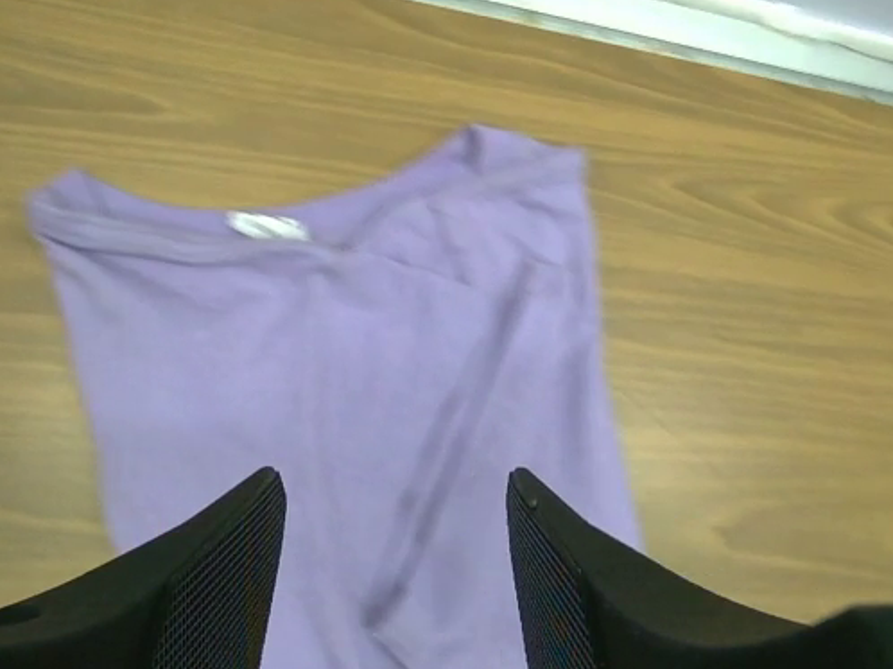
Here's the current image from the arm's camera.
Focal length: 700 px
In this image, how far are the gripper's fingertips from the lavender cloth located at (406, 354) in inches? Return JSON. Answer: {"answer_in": 6.9}
